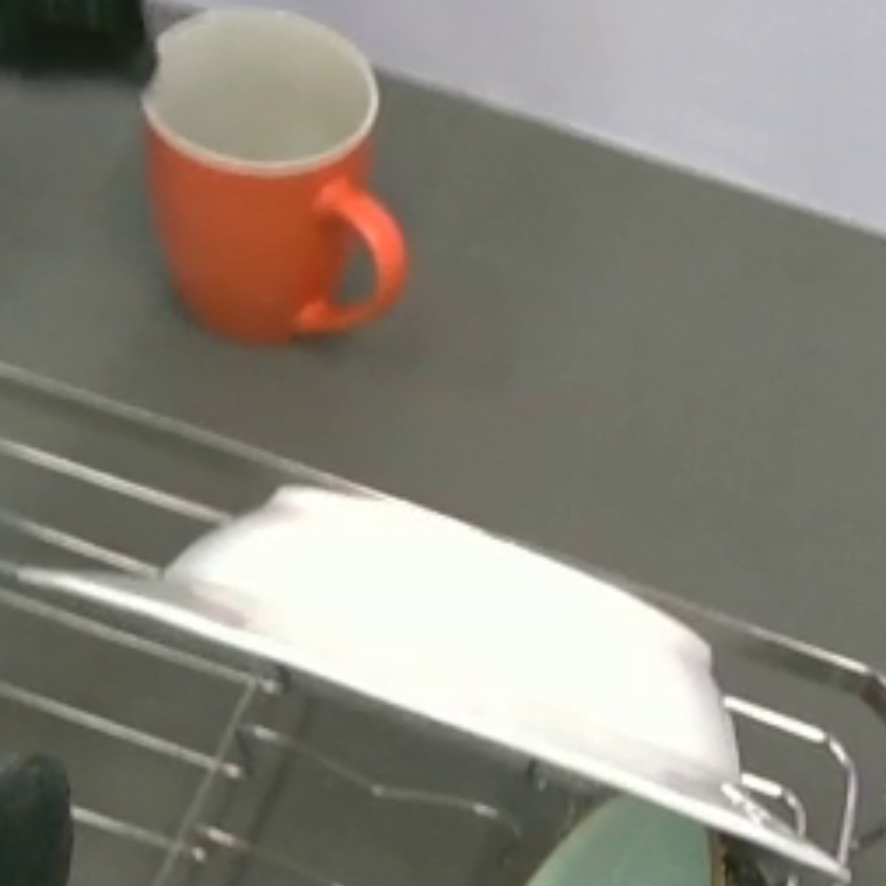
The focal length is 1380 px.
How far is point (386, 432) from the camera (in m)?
0.533
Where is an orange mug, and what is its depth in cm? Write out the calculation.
Position in the image: (260, 103)
Endpoints: (242, 12), (297, 333)
Size in pixels = √((297 - 242)² + (333 - 12)²) = 326 px
Actual size ≈ 11.6 cm
Depth = focal length · actual size / size in pixels = 1380 · 11.6 / 326 = 49.1 cm
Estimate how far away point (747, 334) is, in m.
0.592
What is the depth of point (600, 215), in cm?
61.6
